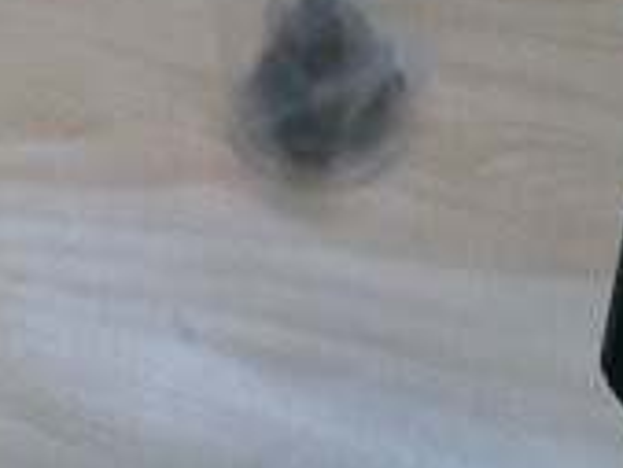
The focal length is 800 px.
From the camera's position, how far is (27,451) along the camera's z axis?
0.506ft

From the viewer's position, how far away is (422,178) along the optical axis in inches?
7.99

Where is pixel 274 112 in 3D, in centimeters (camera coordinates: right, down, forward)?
(-0.9, -2.8, 18.2)

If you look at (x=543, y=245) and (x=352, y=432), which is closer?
(x=352, y=432)

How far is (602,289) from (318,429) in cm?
7.3

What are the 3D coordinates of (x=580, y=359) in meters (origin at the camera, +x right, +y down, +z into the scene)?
(0.056, 0.026, 0.176)

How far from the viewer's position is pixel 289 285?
18.2 cm

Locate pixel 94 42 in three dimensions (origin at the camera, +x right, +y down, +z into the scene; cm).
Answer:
(-6.4, -5.6, 22.7)

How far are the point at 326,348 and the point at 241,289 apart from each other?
0.023 metres

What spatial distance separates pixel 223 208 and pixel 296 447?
6.2cm

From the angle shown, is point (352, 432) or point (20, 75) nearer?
point (352, 432)

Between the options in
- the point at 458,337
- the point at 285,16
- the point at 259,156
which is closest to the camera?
the point at 285,16

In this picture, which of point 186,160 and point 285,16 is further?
point 186,160

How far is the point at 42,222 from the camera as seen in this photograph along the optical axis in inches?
7.38

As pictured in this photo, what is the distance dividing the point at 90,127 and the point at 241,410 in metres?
0.090

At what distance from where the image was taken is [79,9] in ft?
0.775

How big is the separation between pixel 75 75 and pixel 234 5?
7.6 centimetres

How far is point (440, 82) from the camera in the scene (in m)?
0.225

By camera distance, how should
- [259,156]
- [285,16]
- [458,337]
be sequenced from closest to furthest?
[285,16]
[458,337]
[259,156]

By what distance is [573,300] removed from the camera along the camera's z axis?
0.185 metres

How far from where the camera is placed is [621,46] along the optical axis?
0.238 meters

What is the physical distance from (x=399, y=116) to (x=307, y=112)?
24 millimetres

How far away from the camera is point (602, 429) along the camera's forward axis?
167 mm
